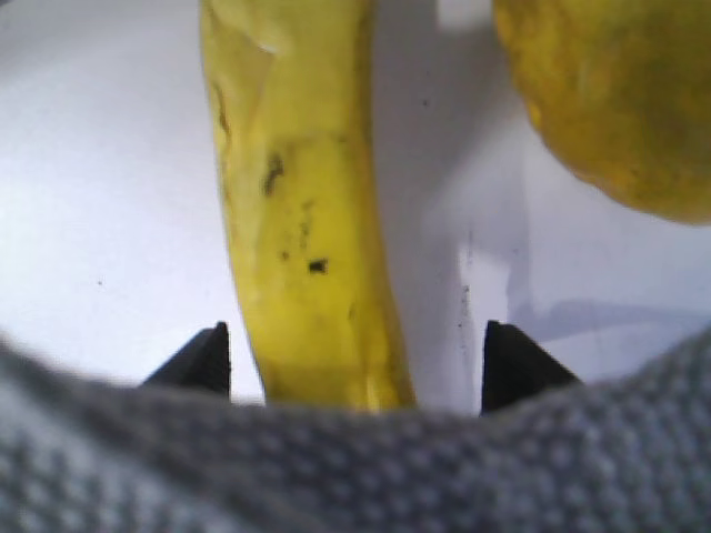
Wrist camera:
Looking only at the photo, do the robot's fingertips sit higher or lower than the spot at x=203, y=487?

The robot's fingertips are higher in the photo.

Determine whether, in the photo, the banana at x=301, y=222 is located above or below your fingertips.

In the photo, the banana at x=301, y=222 is above the fingertips.

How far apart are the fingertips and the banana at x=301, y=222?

1.4 in, roughly.

